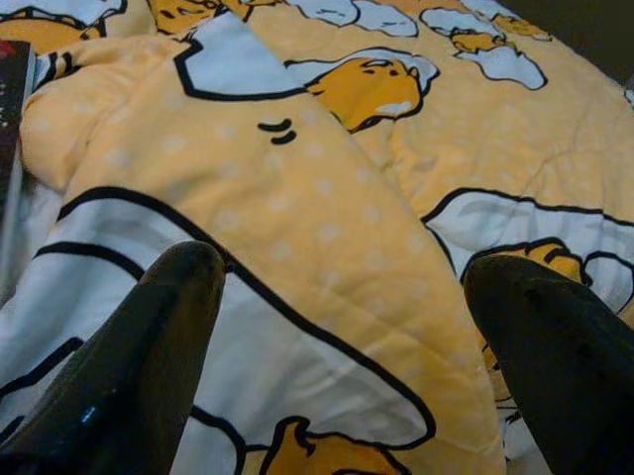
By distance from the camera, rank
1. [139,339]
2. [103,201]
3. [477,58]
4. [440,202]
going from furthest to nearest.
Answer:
[477,58]
[440,202]
[103,201]
[139,339]

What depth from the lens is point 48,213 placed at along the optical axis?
22.3 centimetres

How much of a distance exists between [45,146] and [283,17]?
0.354m

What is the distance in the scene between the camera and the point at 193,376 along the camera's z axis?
0.081 meters

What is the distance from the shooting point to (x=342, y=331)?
0.219m

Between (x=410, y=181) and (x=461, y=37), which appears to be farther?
(x=461, y=37)

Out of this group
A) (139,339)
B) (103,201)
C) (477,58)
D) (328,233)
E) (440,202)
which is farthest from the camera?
(477,58)

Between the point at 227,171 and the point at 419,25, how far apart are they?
0.478 metres

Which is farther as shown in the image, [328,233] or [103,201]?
[328,233]

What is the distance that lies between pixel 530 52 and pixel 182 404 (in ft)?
2.213

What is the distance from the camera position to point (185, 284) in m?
0.078

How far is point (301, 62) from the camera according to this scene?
41.4cm

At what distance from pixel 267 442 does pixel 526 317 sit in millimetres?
201

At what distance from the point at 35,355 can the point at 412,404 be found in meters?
0.198

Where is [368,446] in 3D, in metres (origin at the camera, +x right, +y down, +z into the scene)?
(0.032, 0.134, 0.254)

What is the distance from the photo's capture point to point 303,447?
24.6 centimetres

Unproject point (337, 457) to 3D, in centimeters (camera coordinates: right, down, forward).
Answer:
(1.3, 14.3, 25.7)

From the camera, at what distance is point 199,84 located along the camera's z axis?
0.751 ft

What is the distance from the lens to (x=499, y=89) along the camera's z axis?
0.462 meters

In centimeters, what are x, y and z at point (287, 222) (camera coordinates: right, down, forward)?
(-1.6, -0.6, 21.5)

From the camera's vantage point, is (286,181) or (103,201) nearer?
(103,201)

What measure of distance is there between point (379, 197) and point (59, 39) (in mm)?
304

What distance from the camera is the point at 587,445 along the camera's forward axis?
0.066 m
